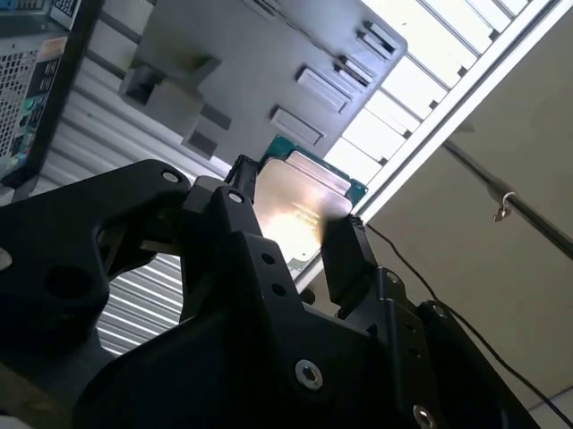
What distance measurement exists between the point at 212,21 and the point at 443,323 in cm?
32.8

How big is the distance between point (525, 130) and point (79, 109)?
140.6 centimetres

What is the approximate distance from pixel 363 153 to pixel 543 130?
47.82 inches

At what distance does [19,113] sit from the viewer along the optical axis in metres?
0.314

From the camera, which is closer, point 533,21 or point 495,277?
point 533,21

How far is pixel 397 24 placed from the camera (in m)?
0.339

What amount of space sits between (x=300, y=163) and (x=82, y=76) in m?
0.328

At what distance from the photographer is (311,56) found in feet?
1.127

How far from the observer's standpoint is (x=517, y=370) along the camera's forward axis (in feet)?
6.559

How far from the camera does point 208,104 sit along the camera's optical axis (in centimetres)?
36.5

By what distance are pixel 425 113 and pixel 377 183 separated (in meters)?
0.095

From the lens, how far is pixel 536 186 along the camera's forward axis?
137.8 cm

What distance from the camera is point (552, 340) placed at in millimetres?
1847

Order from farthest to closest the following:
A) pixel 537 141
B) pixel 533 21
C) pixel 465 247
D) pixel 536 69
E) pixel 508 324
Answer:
pixel 508 324 → pixel 465 247 → pixel 537 141 → pixel 536 69 → pixel 533 21

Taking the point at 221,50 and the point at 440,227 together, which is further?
the point at 440,227

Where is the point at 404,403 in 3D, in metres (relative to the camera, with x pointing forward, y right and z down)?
(0.067, 0.022, 0.036)

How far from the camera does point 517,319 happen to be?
5.737ft

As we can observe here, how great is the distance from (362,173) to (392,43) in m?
0.147

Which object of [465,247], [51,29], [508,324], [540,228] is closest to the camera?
[51,29]

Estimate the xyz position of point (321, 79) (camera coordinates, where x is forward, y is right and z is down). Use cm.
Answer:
(34.8, 3.5, -13.3)

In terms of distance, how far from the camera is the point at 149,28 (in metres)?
0.330

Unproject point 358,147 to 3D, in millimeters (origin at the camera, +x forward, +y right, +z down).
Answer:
(402, 82, -76)
